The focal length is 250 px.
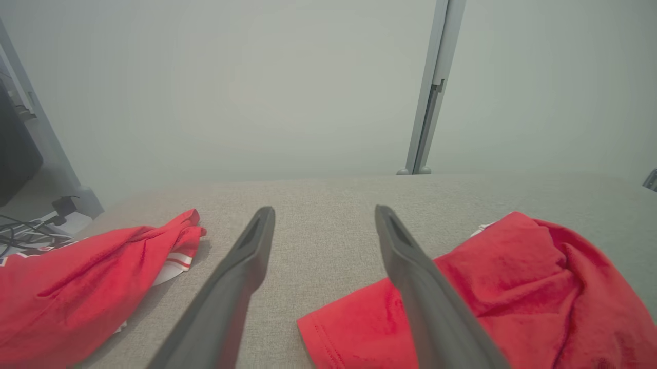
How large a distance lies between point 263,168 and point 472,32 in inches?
25.90

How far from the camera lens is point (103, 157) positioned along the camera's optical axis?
670 mm

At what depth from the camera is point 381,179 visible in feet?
1.56

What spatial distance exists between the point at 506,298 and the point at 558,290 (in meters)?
0.04

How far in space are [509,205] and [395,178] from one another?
0.610 ft

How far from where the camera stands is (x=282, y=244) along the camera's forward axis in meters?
0.31

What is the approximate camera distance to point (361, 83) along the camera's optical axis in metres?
0.65

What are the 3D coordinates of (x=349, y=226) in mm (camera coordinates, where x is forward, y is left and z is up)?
(342, -31, -40)

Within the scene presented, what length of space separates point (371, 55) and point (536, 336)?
2.081ft

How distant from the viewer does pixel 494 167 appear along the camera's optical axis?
2.704 feet

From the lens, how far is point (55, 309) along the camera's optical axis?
174mm

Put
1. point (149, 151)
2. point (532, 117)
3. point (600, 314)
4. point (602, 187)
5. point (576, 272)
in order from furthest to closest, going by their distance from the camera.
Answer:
point (532, 117) → point (149, 151) → point (602, 187) → point (576, 272) → point (600, 314)

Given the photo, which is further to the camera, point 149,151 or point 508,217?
point 149,151

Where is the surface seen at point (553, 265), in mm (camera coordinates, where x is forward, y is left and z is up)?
(201, -187, -57)

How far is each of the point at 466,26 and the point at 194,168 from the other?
80.7cm

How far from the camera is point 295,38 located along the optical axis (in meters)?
0.58

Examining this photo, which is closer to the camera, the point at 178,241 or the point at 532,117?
the point at 178,241

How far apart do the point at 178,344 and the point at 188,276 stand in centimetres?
25.6

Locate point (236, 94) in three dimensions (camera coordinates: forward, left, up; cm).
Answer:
(63.0, 22.8, 25.8)

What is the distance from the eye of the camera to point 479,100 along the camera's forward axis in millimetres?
706

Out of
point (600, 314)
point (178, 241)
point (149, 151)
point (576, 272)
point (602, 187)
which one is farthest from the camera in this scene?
point (149, 151)

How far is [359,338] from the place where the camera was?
201mm
